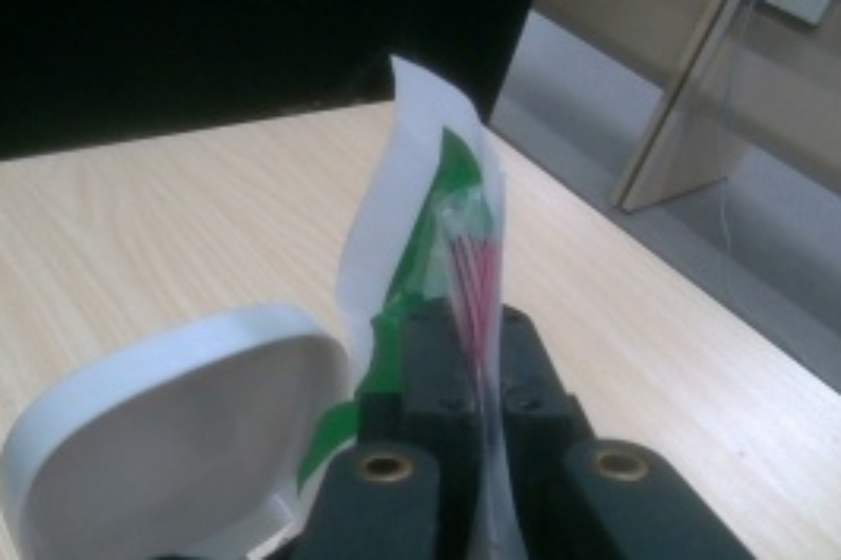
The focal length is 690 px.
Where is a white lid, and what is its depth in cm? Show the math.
Location: (156, 447)
Edges: (4, 513), (336, 401)
Size in pixels = √((336 - 4)² + (513 - 401)²) = 350 px
Real size ≈ 7.2 cm
Depth = focal length × real size / size in pixels = 690 × 7.2 / 350 = 14.2 cm
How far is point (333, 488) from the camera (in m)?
0.07
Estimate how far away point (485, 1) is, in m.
1.05
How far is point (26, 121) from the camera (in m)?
0.65
